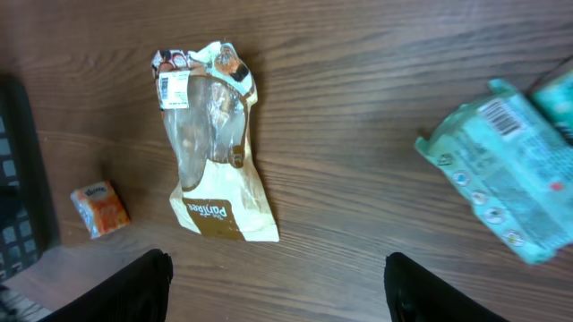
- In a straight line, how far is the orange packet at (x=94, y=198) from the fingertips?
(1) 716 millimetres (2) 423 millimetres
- 2
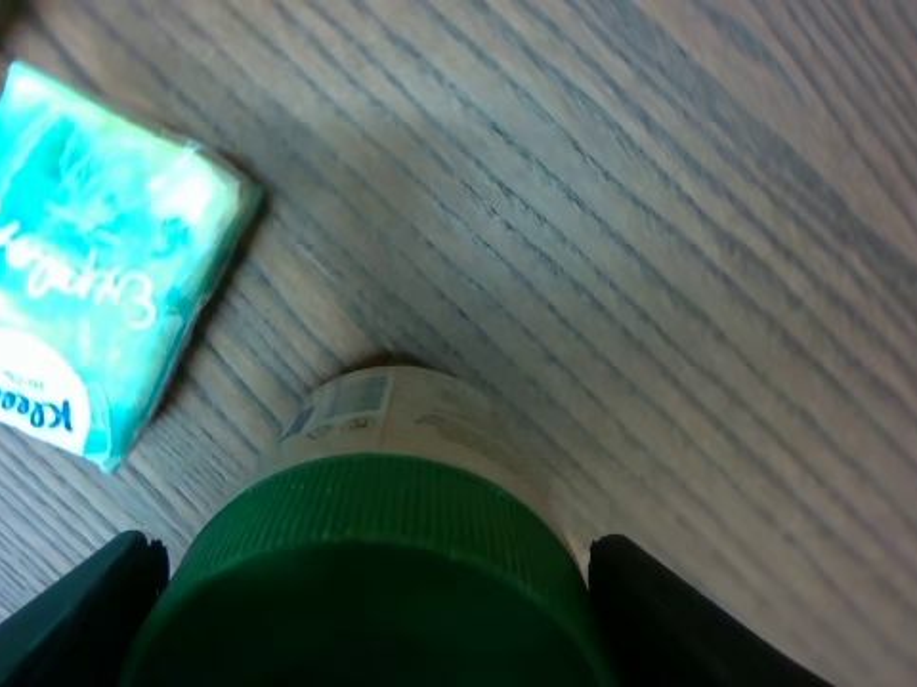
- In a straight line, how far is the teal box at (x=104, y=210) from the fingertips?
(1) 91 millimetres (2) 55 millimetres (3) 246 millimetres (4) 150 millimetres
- 1
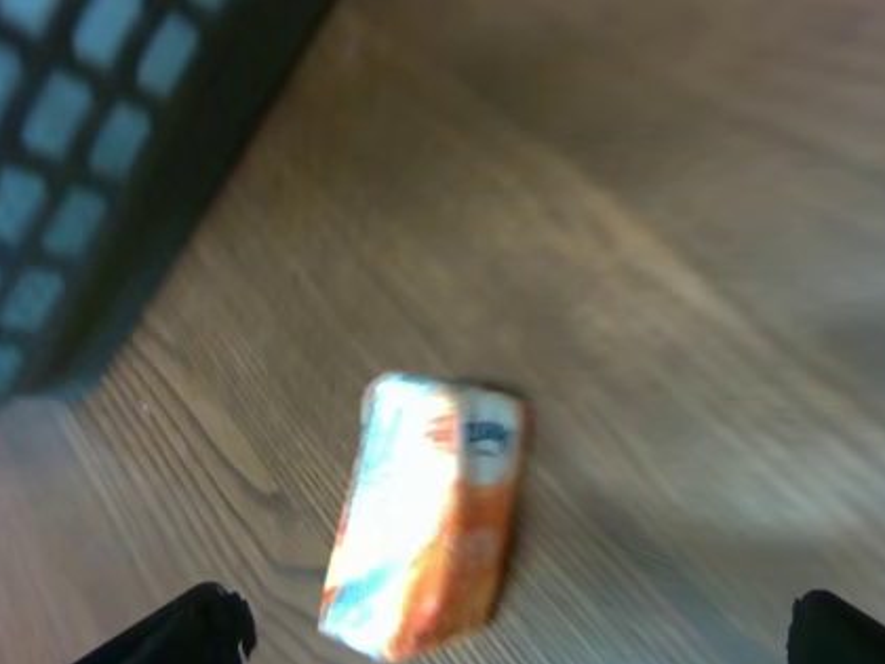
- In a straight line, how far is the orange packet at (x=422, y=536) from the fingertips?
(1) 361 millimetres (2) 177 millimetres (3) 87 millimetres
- 3
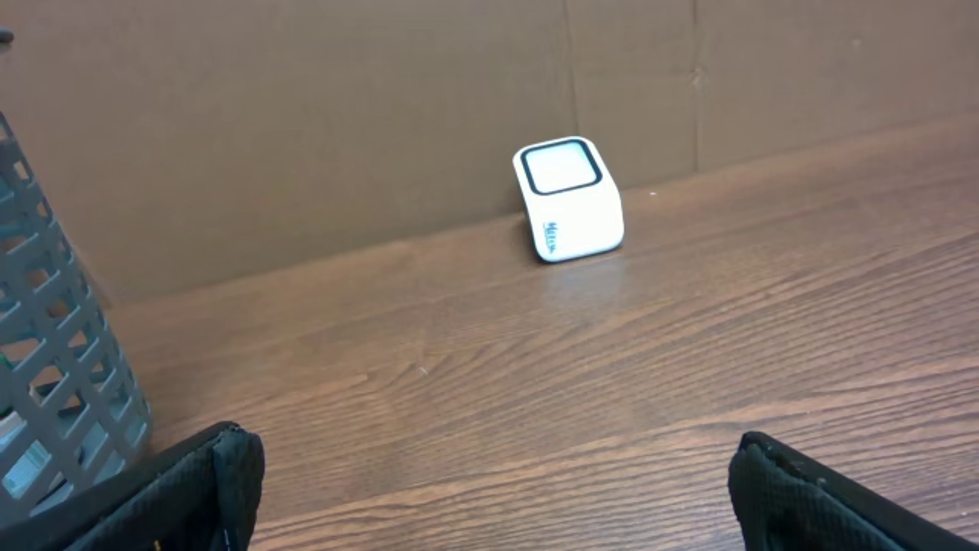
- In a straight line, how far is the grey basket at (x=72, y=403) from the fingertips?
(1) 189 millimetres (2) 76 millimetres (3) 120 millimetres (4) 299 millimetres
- 4
